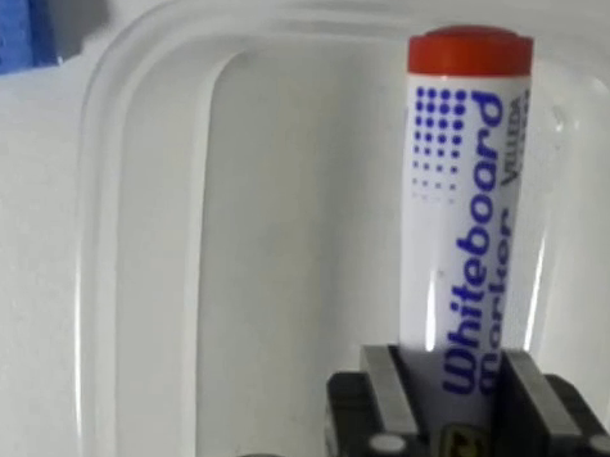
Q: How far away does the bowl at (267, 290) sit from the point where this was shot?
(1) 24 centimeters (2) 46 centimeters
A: (1) 24 centimeters
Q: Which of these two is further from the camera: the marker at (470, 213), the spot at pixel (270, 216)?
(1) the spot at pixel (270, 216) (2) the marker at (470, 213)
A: (1) the spot at pixel (270, 216)
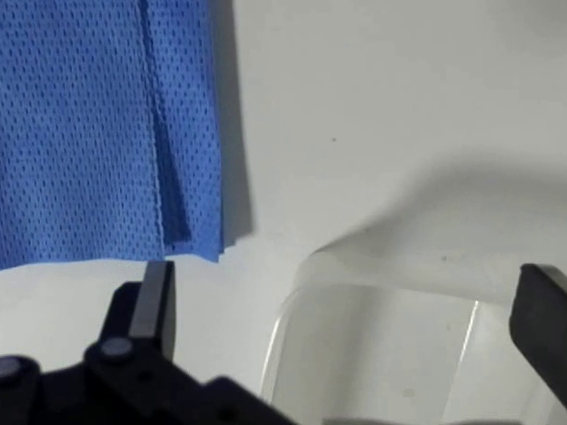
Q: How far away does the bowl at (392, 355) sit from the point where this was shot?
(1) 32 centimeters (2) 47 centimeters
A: (1) 32 centimeters
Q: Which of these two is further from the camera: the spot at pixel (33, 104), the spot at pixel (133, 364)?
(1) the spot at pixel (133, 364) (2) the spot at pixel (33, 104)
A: (2) the spot at pixel (33, 104)
